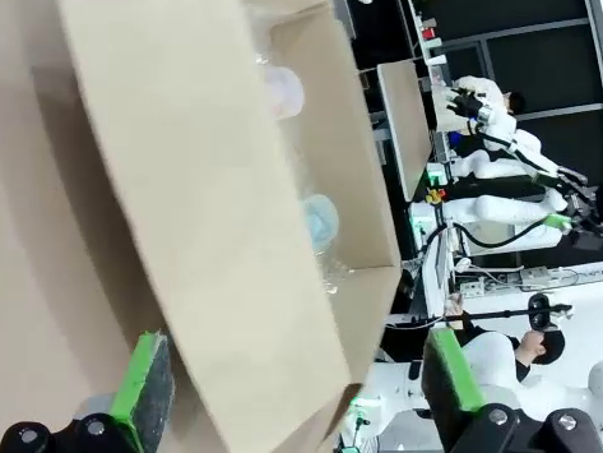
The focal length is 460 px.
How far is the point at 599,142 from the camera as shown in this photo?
4.06m

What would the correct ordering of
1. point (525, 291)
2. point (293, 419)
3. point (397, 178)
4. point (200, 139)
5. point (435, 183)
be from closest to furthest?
point (200, 139) → point (293, 419) → point (397, 178) → point (435, 183) → point (525, 291)

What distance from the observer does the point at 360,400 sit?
100.4cm

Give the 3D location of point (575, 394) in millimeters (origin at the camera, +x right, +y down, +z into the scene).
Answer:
(640, 395, 899)

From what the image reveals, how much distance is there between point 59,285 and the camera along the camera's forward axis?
0.25 meters

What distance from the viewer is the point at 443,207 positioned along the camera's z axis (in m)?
2.07

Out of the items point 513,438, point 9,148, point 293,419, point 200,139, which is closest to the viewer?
point 513,438

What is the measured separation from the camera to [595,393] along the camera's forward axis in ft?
2.90

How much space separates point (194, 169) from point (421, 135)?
7.828ft

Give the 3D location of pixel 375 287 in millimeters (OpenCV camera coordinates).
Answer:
(91, 75, 559)

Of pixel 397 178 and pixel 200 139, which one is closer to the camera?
pixel 200 139

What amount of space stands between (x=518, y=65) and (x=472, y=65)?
48.1 cm

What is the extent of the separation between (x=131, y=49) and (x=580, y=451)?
276 millimetres

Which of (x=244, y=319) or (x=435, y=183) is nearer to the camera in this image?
(x=244, y=319)

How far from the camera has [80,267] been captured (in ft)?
0.86

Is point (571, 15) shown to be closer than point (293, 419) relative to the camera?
No

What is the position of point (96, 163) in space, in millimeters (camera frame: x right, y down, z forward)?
(-136, -41, 285)

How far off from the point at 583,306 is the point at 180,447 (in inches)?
198.07

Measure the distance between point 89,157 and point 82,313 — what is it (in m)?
0.10

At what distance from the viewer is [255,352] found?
0.31 meters

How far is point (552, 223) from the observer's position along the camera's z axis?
600mm

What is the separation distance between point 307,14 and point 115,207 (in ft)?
1.18

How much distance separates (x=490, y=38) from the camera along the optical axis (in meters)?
4.11
